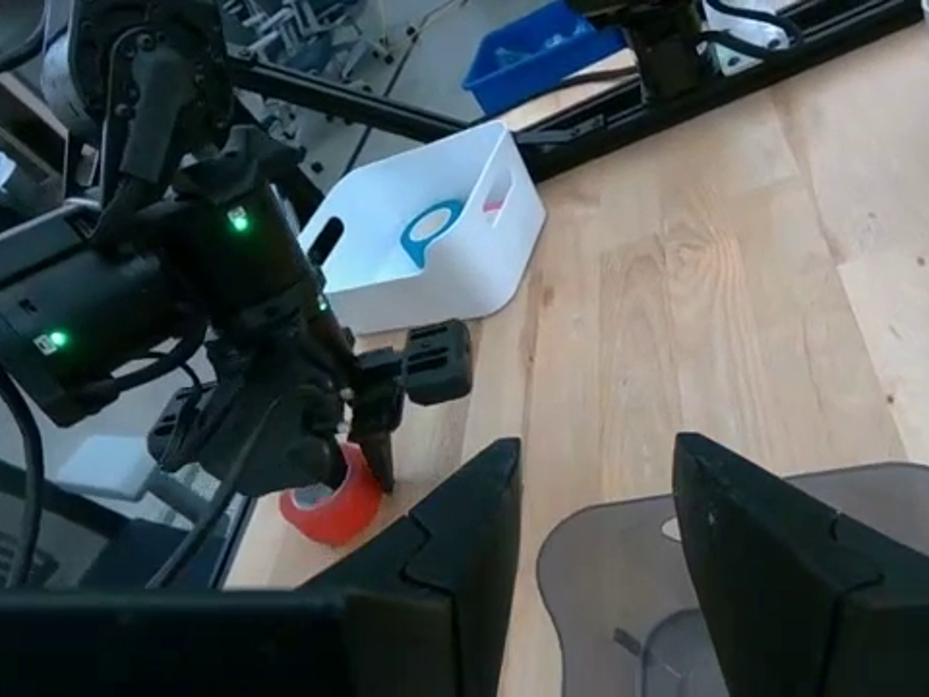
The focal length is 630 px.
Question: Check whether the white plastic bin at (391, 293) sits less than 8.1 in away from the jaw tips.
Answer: no

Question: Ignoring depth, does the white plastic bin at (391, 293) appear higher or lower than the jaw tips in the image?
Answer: higher

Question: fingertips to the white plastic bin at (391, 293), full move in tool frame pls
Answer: left: 4.7 in / down: 2.7 in / forward: 14.3 in

